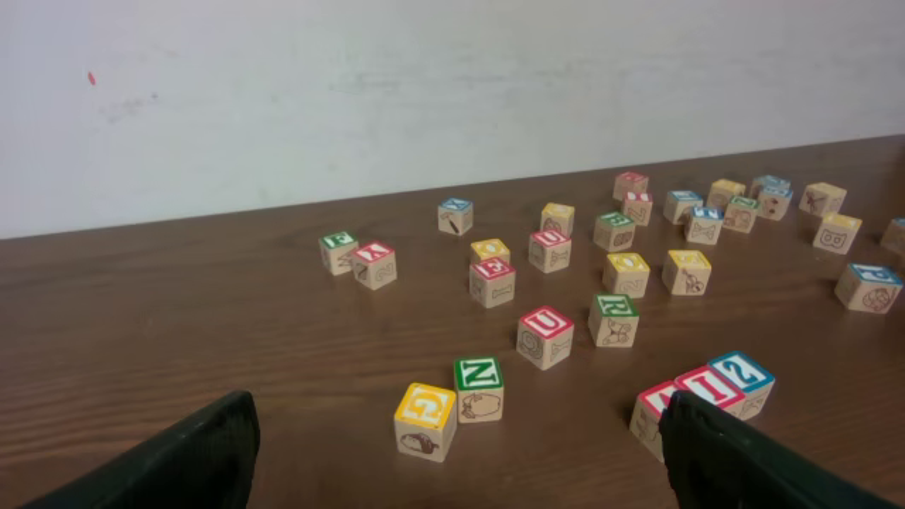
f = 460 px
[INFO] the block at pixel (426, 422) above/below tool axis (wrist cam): down by 12.7 cm
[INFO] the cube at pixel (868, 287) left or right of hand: right
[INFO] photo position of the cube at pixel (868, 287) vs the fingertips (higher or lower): higher
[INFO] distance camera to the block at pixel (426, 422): 26.1 cm
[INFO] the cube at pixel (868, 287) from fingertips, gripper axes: right by 34.3 cm, down by 11.7 cm and forward by 25.7 cm
